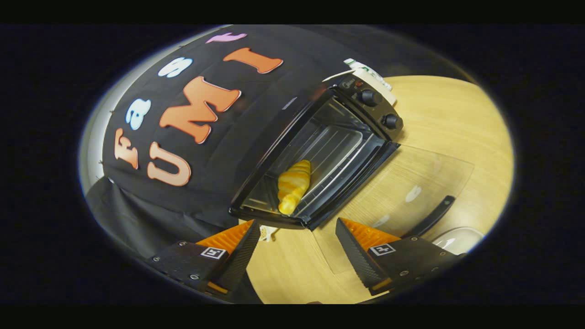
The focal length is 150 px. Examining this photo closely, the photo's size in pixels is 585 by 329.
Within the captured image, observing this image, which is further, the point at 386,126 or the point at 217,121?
the point at 217,121

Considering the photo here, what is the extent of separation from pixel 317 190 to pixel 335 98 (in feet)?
0.64

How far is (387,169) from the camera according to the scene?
0.825 ft

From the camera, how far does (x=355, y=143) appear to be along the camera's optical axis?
0.26 m

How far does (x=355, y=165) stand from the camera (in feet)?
0.86

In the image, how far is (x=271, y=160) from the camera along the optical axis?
0.676 ft

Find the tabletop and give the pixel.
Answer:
(456, 119)

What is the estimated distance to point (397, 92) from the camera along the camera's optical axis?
1.004ft

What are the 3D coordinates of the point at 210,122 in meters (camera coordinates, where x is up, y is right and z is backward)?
(0.247, -0.385, -0.556)

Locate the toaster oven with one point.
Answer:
(320, 155)

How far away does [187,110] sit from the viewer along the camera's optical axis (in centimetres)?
49.1

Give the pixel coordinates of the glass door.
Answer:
(411,183)

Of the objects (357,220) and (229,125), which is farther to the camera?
(229,125)

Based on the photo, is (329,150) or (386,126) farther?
(329,150)

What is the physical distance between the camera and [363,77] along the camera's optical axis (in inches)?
9.93

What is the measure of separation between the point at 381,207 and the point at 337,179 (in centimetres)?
10.3

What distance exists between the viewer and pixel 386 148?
23.1cm

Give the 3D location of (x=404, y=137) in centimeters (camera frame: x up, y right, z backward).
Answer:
(7.9, 22.4, -24.6)

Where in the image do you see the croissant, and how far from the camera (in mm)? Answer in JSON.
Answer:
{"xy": [294, 185], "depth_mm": 307}

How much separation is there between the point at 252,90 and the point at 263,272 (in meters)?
0.80

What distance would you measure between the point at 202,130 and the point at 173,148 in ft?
0.65
